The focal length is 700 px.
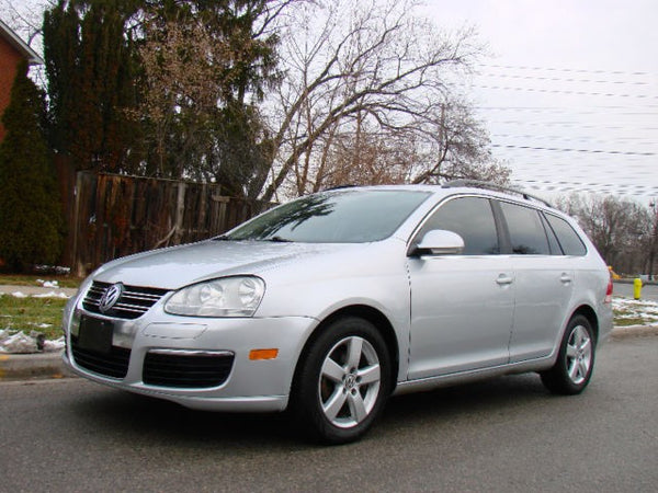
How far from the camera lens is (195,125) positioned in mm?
17859

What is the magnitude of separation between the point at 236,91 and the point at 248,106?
463cm

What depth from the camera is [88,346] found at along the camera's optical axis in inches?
158

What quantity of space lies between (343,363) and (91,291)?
1589 millimetres

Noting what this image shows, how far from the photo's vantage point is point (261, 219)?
5590 mm

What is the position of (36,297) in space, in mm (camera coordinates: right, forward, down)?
(-3836, 9141, 669)

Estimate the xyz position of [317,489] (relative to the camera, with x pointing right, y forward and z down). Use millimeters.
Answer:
(-56, 3379, 1179)

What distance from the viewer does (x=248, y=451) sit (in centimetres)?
388

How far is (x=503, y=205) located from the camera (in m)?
5.67

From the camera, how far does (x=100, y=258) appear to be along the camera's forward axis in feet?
43.7

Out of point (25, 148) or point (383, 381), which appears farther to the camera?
point (25, 148)

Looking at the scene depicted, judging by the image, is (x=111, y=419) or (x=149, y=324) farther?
(x=111, y=419)

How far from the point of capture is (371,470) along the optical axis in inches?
146

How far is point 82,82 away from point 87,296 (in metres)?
10.5

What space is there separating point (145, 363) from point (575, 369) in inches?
156

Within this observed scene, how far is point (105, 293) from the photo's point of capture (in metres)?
4.01

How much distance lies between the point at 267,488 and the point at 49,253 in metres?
10.5

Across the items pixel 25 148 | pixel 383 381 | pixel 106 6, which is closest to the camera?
pixel 383 381

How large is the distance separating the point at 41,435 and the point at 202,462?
105 centimetres

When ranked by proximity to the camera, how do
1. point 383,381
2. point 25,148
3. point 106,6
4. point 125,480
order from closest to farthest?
point 125,480
point 383,381
point 25,148
point 106,6

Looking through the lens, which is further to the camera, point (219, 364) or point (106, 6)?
point (106, 6)

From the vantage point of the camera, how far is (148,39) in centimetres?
1966

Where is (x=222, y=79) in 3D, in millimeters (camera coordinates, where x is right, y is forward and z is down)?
(-3008, 19594, -4705)
